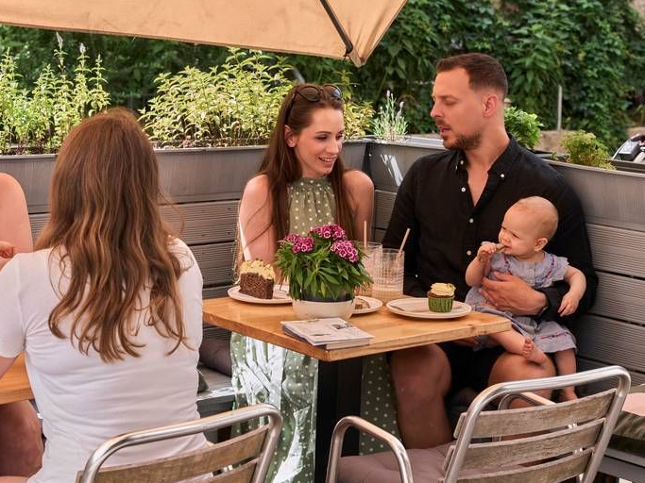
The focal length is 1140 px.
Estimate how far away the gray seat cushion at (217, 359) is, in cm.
430.7
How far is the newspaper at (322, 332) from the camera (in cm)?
303.7
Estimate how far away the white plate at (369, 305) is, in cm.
349.8
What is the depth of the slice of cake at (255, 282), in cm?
350.6
